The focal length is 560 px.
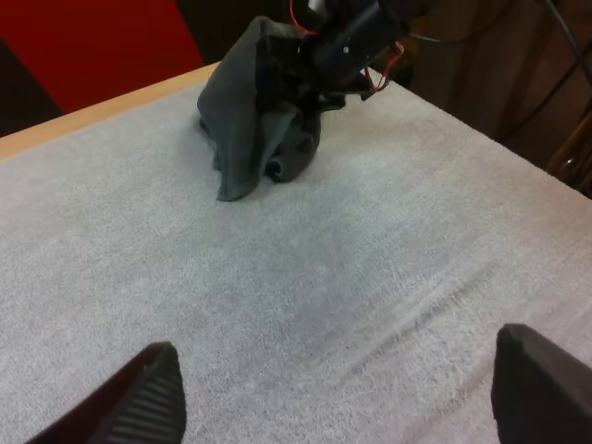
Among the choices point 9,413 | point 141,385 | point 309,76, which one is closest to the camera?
point 141,385

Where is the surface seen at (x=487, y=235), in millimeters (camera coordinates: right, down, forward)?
(191, 4, 603)

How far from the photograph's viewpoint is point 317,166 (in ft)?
2.130

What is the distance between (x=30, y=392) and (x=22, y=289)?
10.3cm

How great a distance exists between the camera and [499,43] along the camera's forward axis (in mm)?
1225

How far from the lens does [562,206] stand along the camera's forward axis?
649mm

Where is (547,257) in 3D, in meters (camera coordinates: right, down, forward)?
(0.248, 0.027, 0.590)

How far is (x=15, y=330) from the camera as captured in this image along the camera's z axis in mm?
467

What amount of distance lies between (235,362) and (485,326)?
0.756ft

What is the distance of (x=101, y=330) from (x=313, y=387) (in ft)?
0.603

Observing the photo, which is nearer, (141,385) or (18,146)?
(141,385)

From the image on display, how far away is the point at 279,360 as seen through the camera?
0.475 metres

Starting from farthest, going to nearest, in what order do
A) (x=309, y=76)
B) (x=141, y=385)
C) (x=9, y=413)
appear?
(x=309, y=76)
(x=9, y=413)
(x=141, y=385)

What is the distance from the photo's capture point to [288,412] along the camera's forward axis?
1.459ft

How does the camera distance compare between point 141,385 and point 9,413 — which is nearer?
point 141,385

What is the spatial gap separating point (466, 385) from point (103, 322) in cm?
31.2

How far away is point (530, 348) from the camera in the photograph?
8.6cm

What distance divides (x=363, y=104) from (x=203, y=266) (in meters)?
0.340

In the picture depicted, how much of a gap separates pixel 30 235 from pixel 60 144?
0.434 feet

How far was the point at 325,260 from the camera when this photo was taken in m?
0.555

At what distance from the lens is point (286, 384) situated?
46.1cm

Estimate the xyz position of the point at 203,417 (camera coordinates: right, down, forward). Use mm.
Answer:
(-80, 142, 434)
